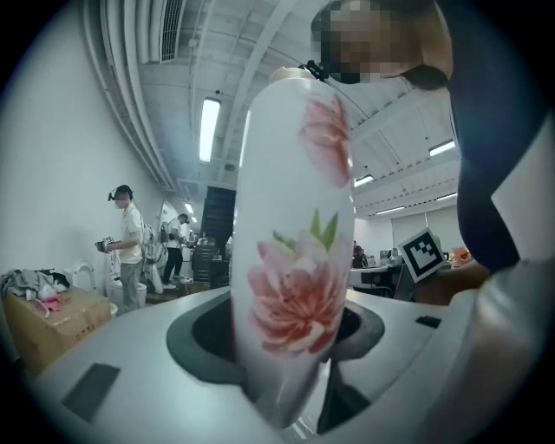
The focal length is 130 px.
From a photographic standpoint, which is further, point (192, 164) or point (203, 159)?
point (192, 164)

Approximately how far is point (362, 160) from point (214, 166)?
328.6 centimetres

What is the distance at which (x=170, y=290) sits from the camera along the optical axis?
7.026 feet

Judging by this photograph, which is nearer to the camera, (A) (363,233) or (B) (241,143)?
(B) (241,143)

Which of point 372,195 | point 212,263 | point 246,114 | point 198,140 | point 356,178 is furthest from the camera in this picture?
point 372,195

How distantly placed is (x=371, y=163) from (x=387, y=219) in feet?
12.263

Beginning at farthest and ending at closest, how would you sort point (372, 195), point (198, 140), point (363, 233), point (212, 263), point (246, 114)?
point (363, 233), point (372, 195), point (212, 263), point (198, 140), point (246, 114)

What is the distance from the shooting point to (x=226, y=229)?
167.93 inches

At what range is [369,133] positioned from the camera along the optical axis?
1.496 metres

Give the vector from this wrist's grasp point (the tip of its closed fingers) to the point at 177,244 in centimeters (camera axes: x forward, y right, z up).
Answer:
(228.8, -209.9, -43.0)

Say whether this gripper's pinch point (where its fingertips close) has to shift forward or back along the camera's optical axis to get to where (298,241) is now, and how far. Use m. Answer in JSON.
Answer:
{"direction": "back", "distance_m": 0.066}

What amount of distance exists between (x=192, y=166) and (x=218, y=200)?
4.592 feet

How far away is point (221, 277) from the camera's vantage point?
2.530 m

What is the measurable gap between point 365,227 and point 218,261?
19.124ft

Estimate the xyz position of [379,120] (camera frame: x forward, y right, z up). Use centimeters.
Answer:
(127.7, 144.6, 141.9)

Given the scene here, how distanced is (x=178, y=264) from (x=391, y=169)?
18.187 ft

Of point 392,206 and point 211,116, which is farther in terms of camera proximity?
point 392,206

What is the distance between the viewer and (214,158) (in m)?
2.177

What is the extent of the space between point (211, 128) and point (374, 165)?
3224mm

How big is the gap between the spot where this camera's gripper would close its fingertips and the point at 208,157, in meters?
2.449

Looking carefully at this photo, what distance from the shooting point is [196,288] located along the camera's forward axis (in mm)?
2544

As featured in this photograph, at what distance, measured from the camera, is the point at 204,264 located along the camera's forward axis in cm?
286.3

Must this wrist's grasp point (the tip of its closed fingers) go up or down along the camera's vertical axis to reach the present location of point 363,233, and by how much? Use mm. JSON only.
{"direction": "down", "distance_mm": 455}

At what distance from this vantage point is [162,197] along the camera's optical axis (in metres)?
3.166

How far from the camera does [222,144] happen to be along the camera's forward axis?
212.7cm

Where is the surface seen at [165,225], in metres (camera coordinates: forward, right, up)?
(2.265, -2.298, -0.075)

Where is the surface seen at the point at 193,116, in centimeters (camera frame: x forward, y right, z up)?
(136.2, -114.3, 147.8)
